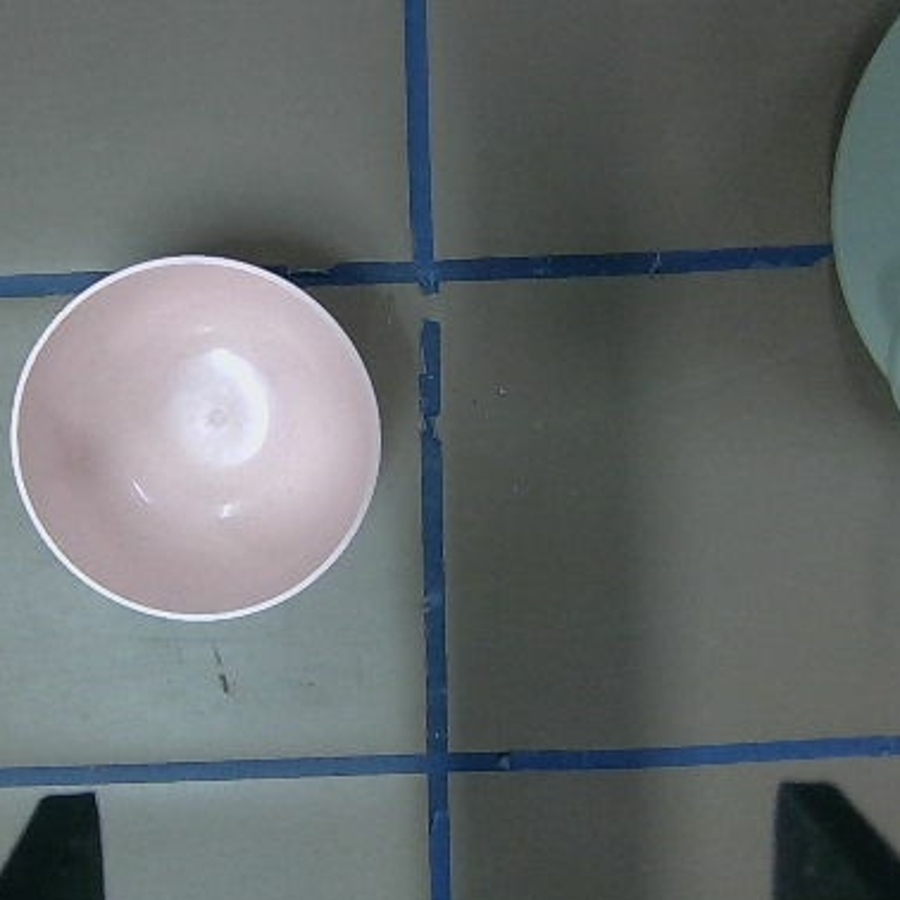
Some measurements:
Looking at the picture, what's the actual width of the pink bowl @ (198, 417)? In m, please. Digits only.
0.149
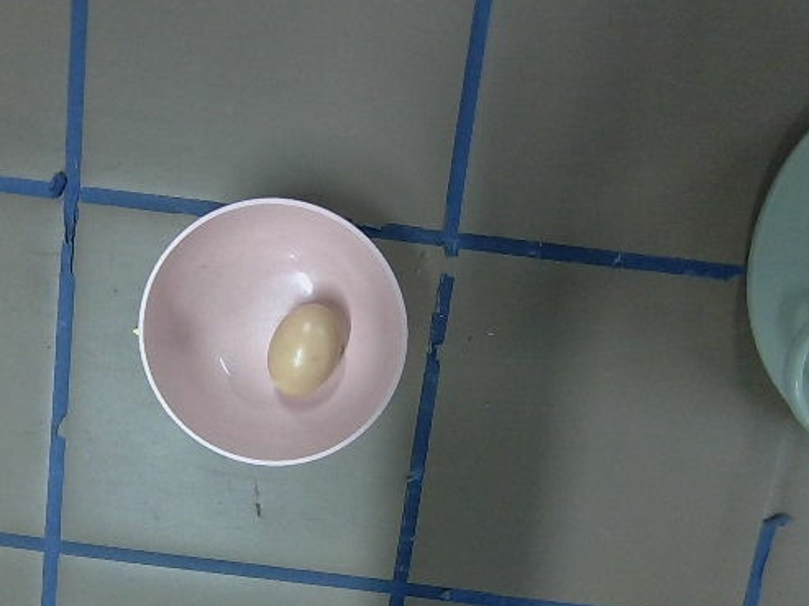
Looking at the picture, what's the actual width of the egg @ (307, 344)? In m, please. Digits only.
0.041
